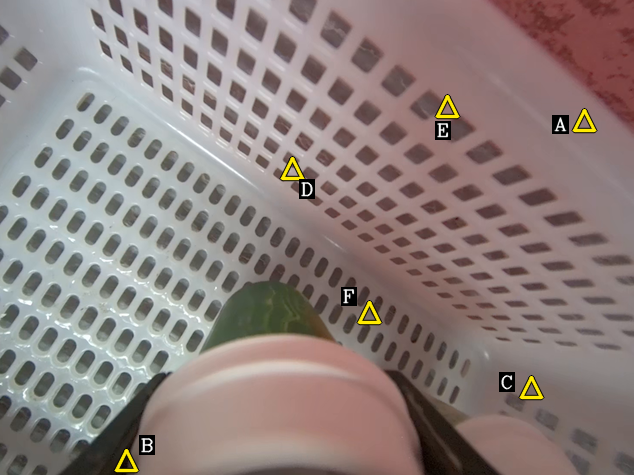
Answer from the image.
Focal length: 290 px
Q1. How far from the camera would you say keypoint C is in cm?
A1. 16.6 cm

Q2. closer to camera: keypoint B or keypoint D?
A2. Keypoint B

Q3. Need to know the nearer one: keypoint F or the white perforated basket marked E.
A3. The white perforated basket marked E

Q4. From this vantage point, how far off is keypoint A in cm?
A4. 7.4 cm

